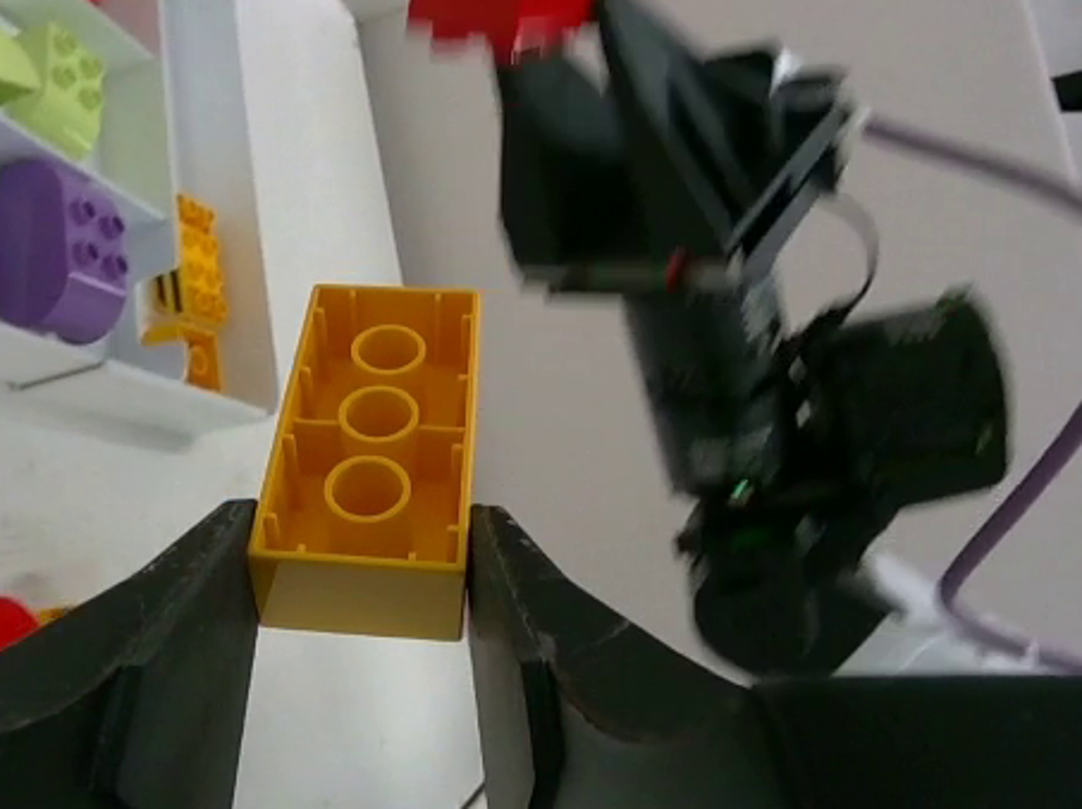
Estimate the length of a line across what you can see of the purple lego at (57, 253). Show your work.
Actual size ≈ 6.0 cm
Endpoints: (57, 163), (57, 332)
Apparent size = 332 - 163 = 169 px
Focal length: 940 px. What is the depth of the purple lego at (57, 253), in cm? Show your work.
Distance = focal length · actual size / apparent size = 940 · 6.0 / 169 = 33.4 cm
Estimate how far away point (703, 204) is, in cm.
27.6
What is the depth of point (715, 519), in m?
0.358
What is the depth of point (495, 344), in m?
0.855
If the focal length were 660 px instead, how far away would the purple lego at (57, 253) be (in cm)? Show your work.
Distance = focal length · actual size / apparent size = 660 · 6.0 / 169 = 23.4 cm
